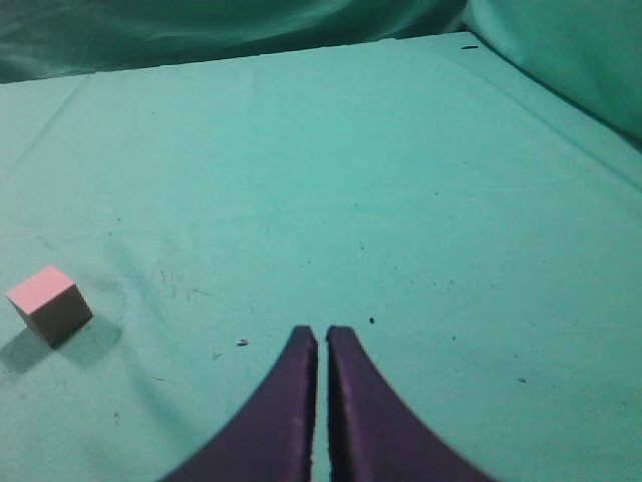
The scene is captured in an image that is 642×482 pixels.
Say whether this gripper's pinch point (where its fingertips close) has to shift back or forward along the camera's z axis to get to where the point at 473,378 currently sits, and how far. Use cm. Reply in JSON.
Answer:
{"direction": "forward", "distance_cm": 12.8}

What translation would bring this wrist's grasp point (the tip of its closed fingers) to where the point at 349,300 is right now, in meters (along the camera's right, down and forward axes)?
(0.017, 0.022, 0.178)

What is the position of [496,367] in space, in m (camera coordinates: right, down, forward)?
(0.088, 0.074, 0.253)

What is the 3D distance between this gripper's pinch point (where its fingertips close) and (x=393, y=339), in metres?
0.16

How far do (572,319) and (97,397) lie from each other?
25.9 centimetres

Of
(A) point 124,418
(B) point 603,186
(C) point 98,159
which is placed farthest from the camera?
(C) point 98,159

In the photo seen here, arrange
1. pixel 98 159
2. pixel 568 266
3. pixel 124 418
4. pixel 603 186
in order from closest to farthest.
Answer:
pixel 124 418
pixel 568 266
pixel 603 186
pixel 98 159

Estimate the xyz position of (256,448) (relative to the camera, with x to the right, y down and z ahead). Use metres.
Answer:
(-0.009, 0.031, 0.069)

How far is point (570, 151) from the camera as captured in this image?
40.3 cm

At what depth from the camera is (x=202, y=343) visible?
285 mm

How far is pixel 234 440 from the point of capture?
2.81 inches

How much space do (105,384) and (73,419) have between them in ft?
0.07

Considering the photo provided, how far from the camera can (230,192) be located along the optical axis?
409 mm

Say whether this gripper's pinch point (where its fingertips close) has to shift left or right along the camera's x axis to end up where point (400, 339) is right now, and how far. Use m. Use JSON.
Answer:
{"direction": "right", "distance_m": 0.044}

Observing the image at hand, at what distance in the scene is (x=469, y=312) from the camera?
0.28m

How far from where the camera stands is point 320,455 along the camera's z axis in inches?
8.87

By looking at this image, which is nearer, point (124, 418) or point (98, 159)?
point (124, 418)

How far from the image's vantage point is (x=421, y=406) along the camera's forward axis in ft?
0.79

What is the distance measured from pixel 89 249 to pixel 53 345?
0.294ft

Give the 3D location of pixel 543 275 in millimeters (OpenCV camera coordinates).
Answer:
(133, 32, 299)

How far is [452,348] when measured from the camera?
264mm

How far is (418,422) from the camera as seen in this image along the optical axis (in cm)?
7.8

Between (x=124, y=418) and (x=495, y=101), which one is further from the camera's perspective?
(x=495, y=101)

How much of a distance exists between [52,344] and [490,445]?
24.7 cm

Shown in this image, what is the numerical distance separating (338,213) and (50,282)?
0.19 meters

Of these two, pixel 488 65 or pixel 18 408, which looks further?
pixel 488 65

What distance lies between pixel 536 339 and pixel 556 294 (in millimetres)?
37
